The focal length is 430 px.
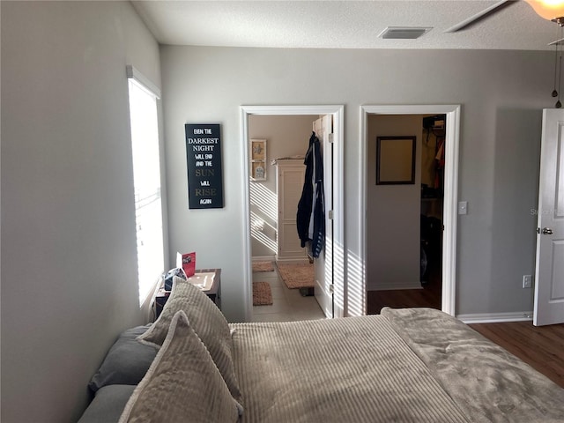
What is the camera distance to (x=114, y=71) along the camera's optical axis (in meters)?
2.16

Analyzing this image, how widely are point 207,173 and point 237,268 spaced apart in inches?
34.6

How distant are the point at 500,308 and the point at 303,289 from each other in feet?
6.77

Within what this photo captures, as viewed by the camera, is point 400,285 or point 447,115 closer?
point 447,115

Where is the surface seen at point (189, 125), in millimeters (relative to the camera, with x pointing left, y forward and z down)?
(777, 3602, -725)

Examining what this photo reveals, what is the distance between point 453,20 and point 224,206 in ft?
7.44

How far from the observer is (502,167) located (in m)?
3.95

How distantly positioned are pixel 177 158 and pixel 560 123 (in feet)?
11.1

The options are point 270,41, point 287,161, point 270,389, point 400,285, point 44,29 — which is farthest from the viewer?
point 287,161

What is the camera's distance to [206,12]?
2777 mm

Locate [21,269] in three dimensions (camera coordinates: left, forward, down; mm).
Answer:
(716, 1175, 159)

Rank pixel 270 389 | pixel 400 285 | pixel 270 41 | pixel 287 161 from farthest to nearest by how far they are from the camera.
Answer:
pixel 287 161 > pixel 400 285 > pixel 270 41 > pixel 270 389

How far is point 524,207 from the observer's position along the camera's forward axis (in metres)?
4.02

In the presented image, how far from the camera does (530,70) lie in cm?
389

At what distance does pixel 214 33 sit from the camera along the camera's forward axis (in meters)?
3.21

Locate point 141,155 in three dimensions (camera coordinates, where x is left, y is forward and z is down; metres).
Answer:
(0.94, 2.87, -0.38)

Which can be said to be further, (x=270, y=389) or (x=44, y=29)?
(x=270, y=389)

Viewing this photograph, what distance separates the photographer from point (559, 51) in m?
3.89

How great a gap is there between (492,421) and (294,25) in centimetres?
267

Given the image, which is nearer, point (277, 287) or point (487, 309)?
point (487, 309)

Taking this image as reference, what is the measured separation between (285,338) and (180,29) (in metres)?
2.32

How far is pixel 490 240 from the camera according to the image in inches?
157

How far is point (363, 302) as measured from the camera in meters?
3.93
